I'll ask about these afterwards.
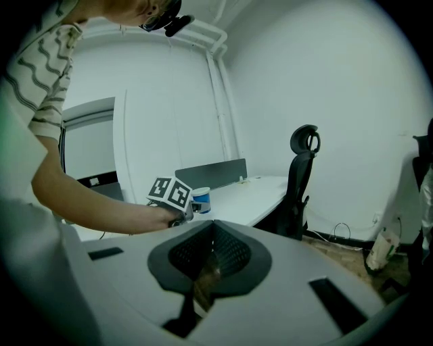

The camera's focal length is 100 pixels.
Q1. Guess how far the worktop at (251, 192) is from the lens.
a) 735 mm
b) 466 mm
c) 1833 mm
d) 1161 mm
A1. a) 735 mm

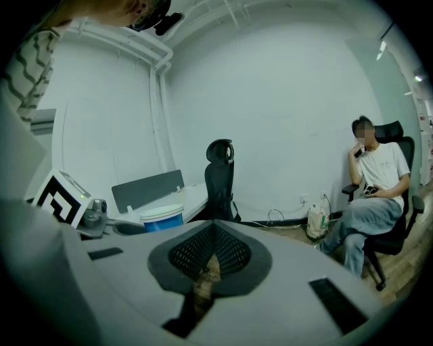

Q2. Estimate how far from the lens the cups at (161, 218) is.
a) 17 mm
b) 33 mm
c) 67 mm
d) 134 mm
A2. d) 134 mm

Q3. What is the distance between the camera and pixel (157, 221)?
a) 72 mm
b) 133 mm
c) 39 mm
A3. b) 133 mm

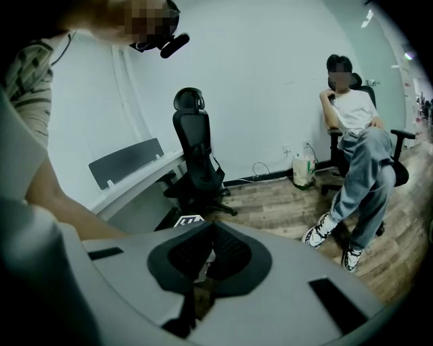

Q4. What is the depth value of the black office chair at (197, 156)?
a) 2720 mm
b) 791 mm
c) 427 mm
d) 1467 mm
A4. b) 791 mm

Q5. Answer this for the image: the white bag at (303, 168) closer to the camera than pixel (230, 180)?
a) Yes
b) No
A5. a) Yes

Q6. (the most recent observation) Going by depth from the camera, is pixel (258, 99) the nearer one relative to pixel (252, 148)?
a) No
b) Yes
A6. b) Yes

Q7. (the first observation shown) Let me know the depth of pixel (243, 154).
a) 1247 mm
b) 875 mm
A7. a) 1247 mm

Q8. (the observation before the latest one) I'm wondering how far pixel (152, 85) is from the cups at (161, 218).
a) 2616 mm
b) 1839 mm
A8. b) 1839 mm

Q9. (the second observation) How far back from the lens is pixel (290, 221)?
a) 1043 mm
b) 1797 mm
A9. a) 1043 mm

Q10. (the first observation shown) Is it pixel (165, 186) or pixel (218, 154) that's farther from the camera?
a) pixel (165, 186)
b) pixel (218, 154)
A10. b) pixel (218, 154)

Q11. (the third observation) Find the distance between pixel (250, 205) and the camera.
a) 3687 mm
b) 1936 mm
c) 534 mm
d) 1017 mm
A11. d) 1017 mm

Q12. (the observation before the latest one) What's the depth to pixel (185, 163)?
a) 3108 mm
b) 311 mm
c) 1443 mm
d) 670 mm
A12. c) 1443 mm

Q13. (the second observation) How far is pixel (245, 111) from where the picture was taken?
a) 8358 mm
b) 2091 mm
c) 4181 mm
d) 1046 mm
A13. d) 1046 mm

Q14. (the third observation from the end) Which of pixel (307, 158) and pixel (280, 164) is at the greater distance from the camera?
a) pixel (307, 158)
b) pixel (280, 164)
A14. b) pixel (280, 164)

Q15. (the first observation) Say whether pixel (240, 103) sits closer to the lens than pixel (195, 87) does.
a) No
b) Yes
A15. a) No

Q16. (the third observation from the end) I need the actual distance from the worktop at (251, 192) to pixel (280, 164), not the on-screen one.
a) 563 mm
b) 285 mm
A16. a) 563 mm

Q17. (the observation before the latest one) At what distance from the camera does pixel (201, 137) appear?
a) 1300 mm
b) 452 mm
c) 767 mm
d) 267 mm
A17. a) 1300 mm

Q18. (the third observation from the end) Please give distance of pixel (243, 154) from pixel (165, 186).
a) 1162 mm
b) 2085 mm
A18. a) 1162 mm

